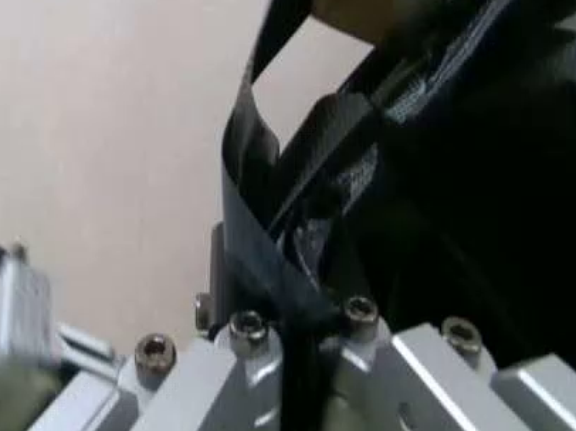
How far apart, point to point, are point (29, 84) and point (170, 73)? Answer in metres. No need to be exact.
0.17 metres
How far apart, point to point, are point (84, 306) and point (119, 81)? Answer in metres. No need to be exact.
0.17 metres
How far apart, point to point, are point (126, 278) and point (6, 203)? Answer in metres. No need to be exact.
0.17 metres
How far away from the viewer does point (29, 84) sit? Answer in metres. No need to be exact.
0.44 metres
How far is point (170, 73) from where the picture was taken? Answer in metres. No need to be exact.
0.39 metres
